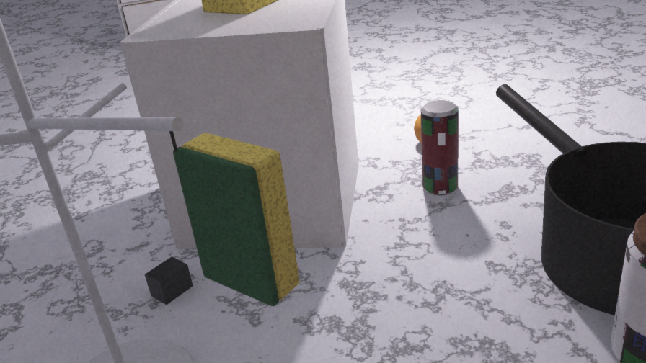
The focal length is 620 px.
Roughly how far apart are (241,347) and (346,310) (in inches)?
5.04

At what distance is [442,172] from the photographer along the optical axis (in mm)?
901

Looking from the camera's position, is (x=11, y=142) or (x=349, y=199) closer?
(x=11, y=142)

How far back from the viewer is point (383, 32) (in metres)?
1.67

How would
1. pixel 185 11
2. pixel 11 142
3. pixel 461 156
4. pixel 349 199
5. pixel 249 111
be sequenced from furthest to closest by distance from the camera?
pixel 461 156, pixel 349 199, pixel 185 11, pixel 249 111, pixel 11 142

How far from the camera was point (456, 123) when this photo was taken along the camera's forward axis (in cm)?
87.3

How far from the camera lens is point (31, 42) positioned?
196.6 cm

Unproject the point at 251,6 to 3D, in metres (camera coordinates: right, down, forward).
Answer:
(-0.090, -0.221, 0.784)

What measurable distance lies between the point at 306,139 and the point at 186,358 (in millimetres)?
289

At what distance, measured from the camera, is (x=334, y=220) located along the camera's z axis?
0.82 m

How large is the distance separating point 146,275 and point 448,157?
1.453ft

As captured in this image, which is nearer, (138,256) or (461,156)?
(138,256)

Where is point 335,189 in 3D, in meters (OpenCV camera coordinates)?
(0.016, 0.011, 0.793)

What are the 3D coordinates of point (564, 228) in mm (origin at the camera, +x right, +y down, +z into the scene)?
(264, 52, 679)

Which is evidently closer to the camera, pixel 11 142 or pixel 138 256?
pixel 11 142

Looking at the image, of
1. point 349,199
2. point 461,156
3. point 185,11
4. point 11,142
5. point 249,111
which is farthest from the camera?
point 461,156

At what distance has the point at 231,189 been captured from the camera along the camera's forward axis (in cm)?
36.9

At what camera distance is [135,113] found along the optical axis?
134.1cm

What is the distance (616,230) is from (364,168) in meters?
0.46

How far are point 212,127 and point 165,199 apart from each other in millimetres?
134

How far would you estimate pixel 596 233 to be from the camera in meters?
0.64

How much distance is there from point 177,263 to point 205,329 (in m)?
0.10

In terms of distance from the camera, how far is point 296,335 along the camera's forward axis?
27.54 inches
